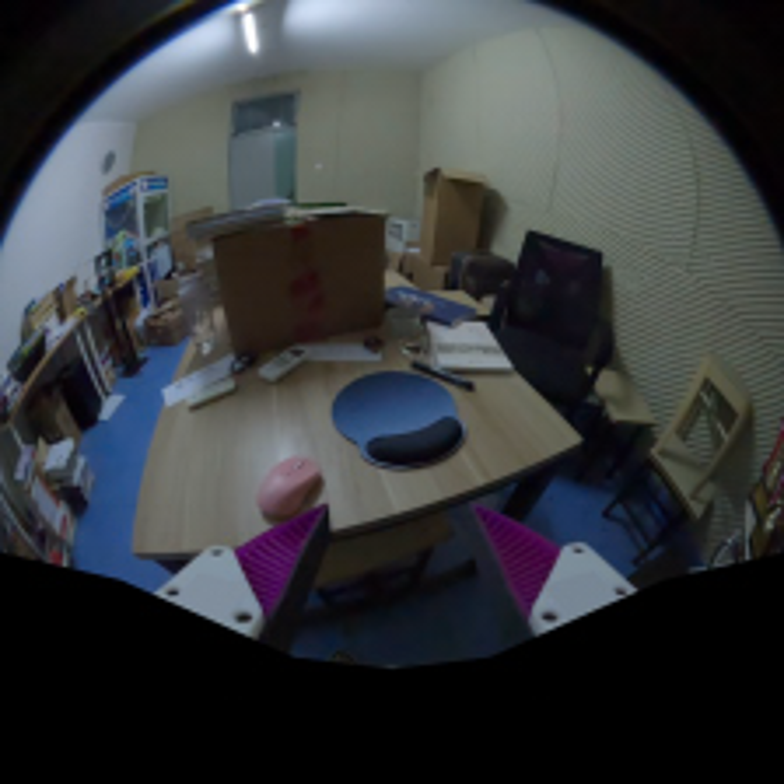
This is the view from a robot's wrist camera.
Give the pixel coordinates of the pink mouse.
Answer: (292, 491)
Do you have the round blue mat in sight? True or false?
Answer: true
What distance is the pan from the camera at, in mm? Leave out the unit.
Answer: no pan in view
